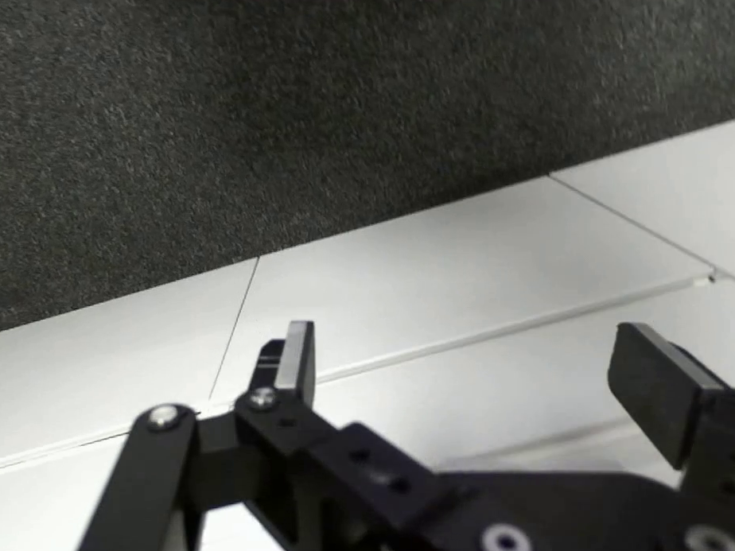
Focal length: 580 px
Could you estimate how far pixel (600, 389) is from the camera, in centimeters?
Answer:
53.2 centimeters
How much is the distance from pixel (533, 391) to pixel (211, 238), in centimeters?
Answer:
90.3 centimeters
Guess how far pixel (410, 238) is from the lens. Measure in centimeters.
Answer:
110.8 centimeters
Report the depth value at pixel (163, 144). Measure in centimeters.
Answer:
118.0 centimeters
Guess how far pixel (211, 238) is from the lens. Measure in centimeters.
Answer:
128.3 centimeters
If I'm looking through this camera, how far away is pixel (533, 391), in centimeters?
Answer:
55.9 centimeters
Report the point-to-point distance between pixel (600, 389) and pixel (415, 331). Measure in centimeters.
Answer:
26.9 centimeters
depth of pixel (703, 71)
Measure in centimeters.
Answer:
113.7 centimeters
